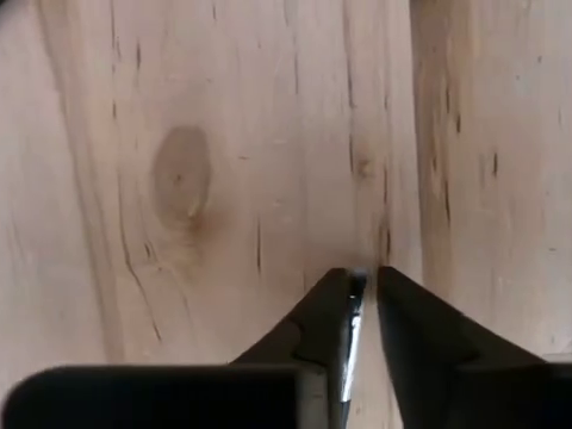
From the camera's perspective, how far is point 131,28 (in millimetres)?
102

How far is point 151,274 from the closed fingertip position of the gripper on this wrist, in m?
0.06

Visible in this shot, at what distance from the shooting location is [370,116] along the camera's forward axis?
98 millimetres

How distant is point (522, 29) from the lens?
0.300ft

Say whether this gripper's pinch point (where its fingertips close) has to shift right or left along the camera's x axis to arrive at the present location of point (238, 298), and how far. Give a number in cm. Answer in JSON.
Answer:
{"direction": "left", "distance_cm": 3.6}

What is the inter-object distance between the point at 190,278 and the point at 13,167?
0.179 feet

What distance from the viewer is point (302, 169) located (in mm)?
101

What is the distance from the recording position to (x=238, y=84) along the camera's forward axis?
3.99 inches

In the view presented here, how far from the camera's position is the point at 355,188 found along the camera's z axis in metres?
0.10

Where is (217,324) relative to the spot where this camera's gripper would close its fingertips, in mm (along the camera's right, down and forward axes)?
(-42, 12, 3)

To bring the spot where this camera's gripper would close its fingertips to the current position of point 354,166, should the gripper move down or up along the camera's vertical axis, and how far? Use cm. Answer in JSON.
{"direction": "up", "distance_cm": 3.1}

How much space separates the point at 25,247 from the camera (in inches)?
4.45

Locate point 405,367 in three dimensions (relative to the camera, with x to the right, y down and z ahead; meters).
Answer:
(0.025, 0.031, 0.077)

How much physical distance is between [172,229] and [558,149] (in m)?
0.10

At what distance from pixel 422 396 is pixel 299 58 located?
0.269 ft

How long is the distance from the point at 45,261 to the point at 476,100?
0.12m

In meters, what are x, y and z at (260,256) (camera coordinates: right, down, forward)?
(-0.007, 0.011, 0.106)

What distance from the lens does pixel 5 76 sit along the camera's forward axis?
107mm

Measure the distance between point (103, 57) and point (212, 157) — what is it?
0.122 ft

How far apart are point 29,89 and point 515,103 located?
12.6 centimetres

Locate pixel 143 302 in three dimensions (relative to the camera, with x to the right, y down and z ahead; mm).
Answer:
(-39, 24, 112)

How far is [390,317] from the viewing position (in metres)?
0.09
